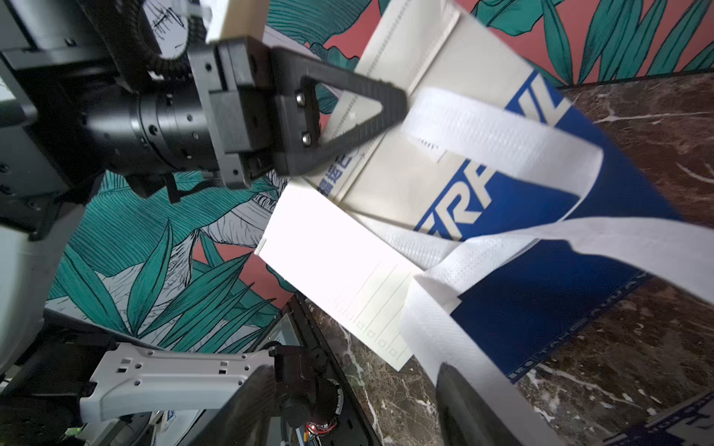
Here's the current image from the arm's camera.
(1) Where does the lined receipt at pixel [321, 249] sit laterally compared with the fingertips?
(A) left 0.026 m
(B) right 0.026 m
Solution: (A)
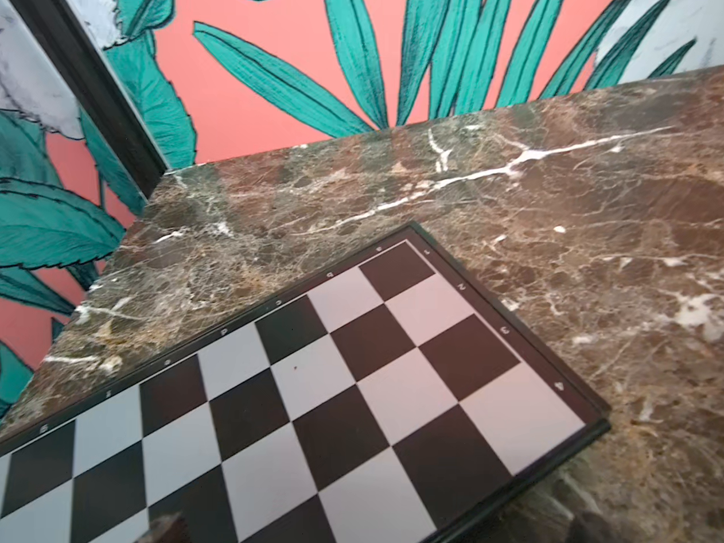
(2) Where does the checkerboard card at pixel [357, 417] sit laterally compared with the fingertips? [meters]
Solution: left 0.006 m
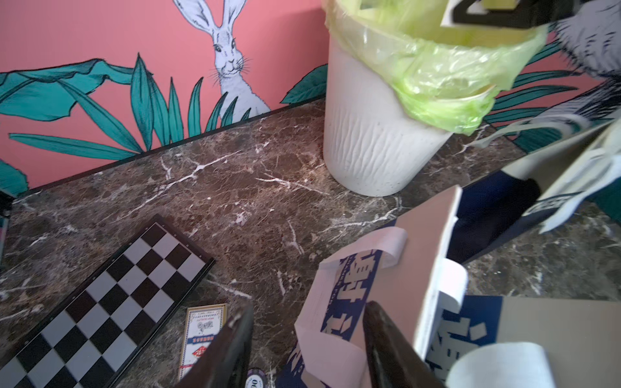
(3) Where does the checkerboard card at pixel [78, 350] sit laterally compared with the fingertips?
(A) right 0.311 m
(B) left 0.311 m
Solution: (B)
